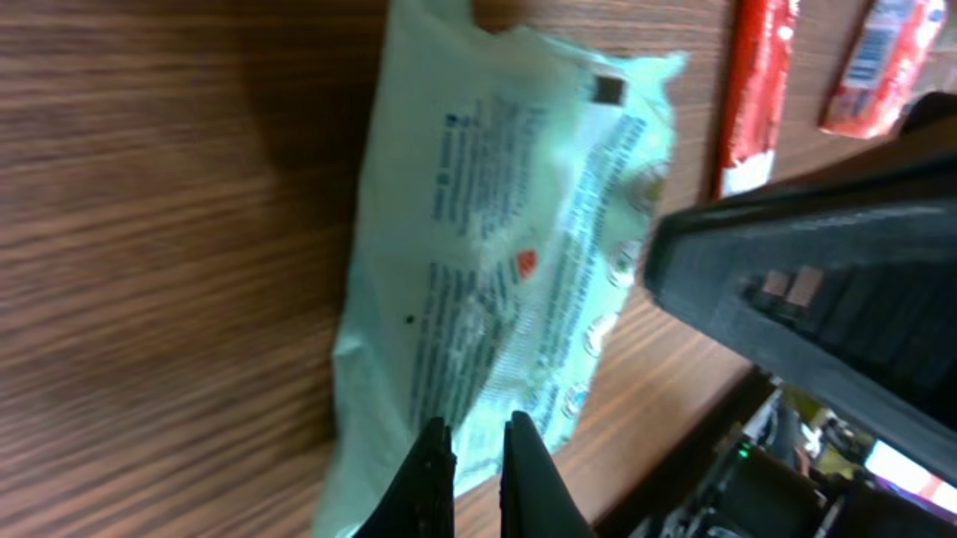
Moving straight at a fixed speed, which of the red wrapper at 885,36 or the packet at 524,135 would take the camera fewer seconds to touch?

the packet

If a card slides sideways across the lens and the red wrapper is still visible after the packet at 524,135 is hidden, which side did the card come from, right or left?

left

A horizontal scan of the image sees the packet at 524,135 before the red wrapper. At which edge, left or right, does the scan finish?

right

